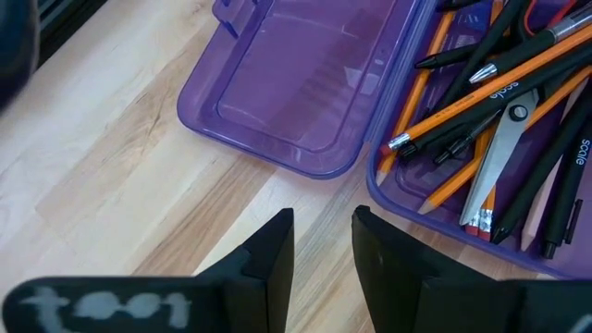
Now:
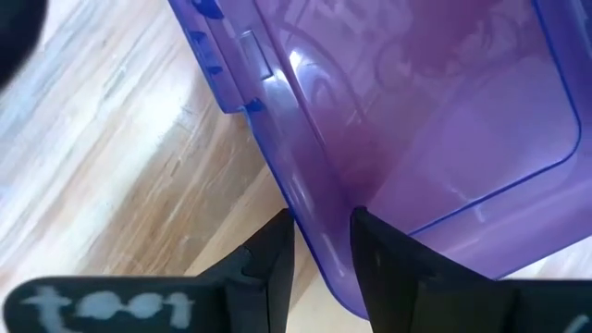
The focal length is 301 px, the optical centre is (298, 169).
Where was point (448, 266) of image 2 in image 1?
on the gripper
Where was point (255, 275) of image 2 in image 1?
on the gripper
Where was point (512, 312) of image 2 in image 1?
on the gripper
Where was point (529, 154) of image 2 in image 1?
out of view
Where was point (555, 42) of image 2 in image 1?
out of view
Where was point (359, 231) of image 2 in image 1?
on the gripper
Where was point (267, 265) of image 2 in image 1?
on the gripper
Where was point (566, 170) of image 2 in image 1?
out of view
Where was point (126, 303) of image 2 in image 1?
on the gripper
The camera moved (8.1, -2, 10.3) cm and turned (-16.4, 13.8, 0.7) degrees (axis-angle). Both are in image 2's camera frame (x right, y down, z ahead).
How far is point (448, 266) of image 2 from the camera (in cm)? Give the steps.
Same point in image 1: it moves with the camera, so can't triangulate
Depth by eye ≈ 6.4 cm
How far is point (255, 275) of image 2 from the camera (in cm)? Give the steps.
Same point in image 1: it moves with the camera, so can't triangulate
Depth by eye ≈ 6.1 cm
